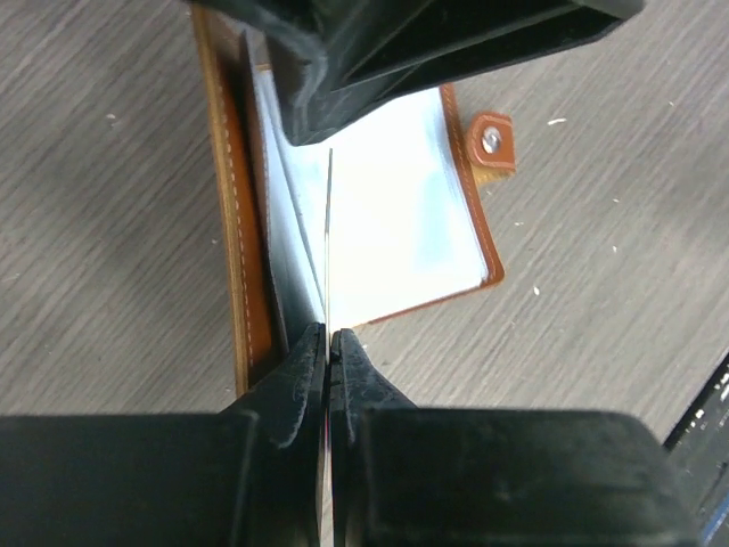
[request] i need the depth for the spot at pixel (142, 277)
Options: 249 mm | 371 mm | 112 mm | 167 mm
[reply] 167 mm
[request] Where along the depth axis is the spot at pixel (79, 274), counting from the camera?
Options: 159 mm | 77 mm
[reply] 159 mm
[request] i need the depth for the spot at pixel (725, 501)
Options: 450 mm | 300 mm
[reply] 300 mm
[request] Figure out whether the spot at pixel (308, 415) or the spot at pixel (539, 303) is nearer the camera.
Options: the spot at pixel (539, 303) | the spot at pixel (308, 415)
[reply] the spot at pixel (308, 415)
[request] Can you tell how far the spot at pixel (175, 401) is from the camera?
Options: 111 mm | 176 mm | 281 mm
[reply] 176 mm
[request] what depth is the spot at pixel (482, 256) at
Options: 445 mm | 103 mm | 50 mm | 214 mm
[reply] 214 mm
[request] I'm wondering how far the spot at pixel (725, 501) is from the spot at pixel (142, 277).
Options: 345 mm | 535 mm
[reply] 345 mm
